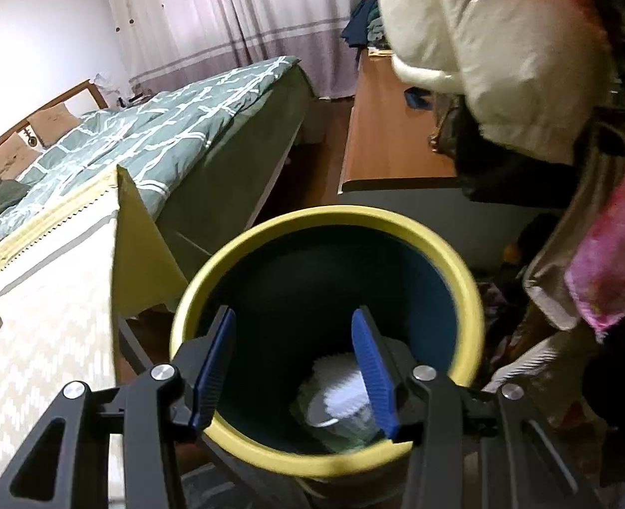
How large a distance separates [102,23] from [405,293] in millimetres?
3849

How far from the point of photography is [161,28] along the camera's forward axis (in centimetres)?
224.1

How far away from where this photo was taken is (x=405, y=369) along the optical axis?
3.29 inches

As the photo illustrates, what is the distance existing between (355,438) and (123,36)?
388.4 centimetres

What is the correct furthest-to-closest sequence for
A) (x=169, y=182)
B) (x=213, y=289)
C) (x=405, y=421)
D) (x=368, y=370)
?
(x=169, y=182)
(x=213, y=289)
(x=368, y=370)
(x=405, y=421)

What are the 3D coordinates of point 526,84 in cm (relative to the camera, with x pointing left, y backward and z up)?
(-13.2, -13.0, 9.9)

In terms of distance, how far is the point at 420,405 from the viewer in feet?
0.231

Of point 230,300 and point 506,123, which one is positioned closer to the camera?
point 506,123

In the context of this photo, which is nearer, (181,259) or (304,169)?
(181,259)

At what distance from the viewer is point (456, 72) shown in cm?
20.8

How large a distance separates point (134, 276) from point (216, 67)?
2.850m

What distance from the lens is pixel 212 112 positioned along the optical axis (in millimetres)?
1073

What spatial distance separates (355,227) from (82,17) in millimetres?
3680

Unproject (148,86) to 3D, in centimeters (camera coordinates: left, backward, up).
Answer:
(182.4, -269.4, 187.4)

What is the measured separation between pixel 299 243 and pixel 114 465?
0.812 ft

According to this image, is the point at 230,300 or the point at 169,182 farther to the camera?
the point at 169,182

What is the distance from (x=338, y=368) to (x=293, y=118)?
153.4cm

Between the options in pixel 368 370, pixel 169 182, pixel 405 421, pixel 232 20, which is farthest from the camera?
pixel 232 20

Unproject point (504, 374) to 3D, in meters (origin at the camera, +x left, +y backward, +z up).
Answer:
(-0.242, -0.307, -0.152)

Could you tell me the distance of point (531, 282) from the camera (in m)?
0.233

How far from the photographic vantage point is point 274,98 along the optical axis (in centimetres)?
137.6

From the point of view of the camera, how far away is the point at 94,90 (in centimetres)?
215.6

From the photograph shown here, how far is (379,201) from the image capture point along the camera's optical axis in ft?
1.831
